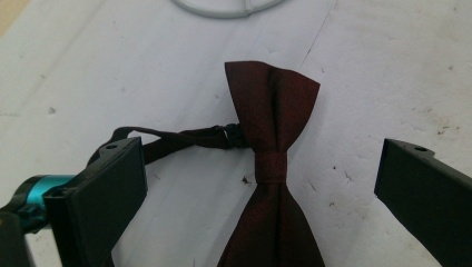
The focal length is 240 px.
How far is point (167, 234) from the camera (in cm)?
13.9
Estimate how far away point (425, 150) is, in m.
0.08
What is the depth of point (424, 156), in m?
0.07
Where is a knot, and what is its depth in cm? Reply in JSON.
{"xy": [271, 160], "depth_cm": 11.7}
